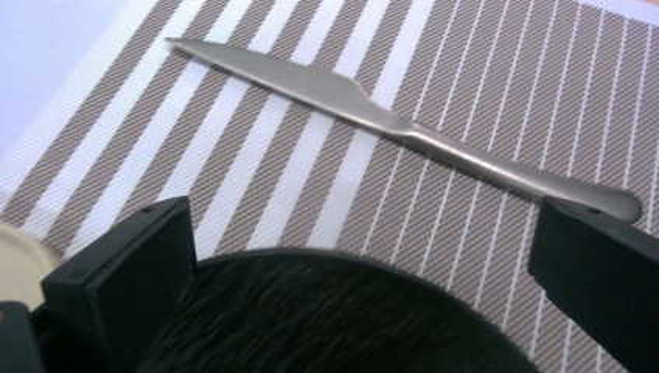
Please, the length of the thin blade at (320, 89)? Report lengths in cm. 10.9 cm
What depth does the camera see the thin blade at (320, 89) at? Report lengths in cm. 16.2 cm
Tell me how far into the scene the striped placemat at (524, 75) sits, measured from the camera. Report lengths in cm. 17.2 cm
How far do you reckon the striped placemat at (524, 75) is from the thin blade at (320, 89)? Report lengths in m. 0.105 m
